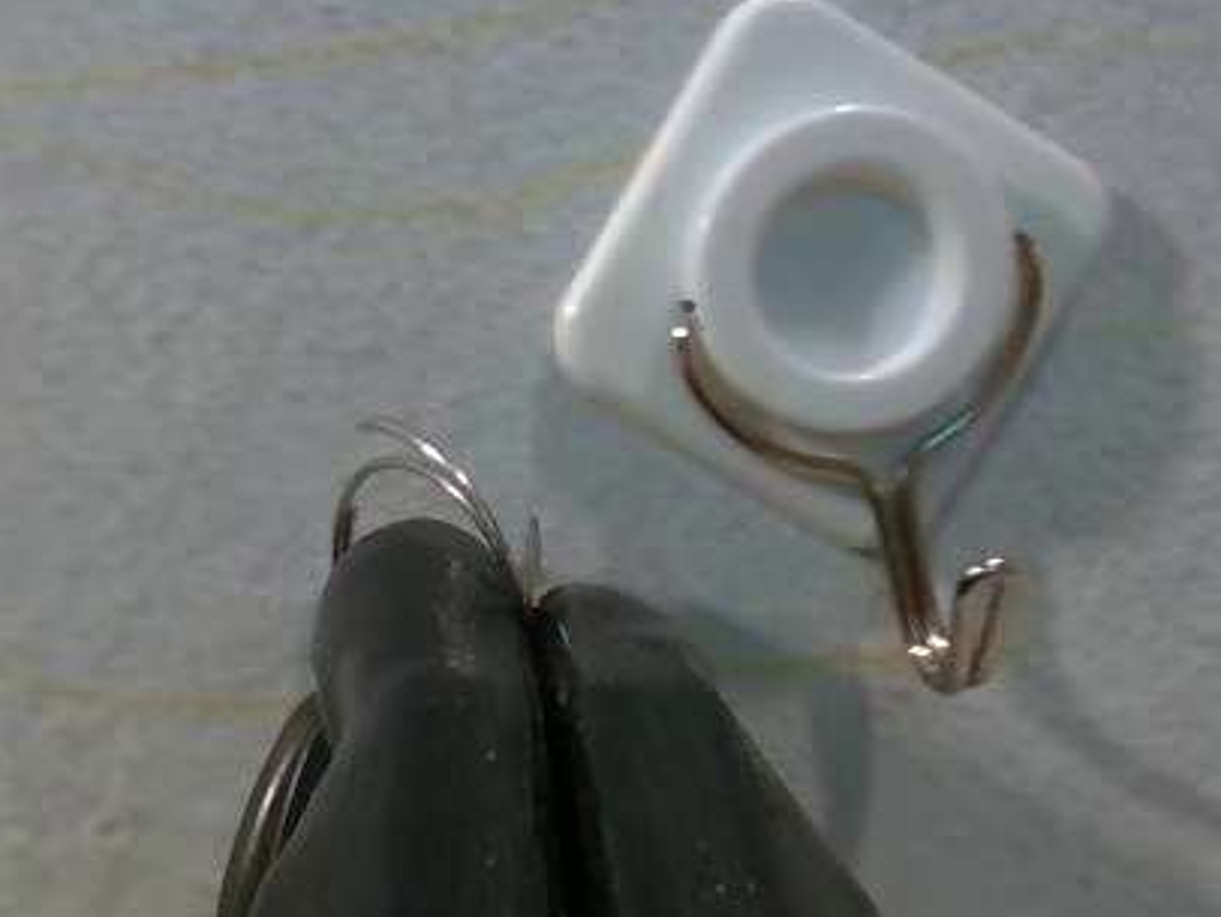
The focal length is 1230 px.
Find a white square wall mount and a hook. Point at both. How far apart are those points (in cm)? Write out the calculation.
White square wall mount: pixel (798, 109), depth ≈ 11.5 cm
Hook: pixel (951, 644), depth ≈ 12.8 cm
Offset across the image ≈ 5.5 cm
Depth offset = 12.8 − 11.5 = 1.3 cm
Distance = √(offset across the image² + depth offset²) = √(5.5² + 1.3²) = 5.7 cm
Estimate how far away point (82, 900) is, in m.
0.13
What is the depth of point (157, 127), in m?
0.12
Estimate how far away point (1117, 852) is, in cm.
13.3
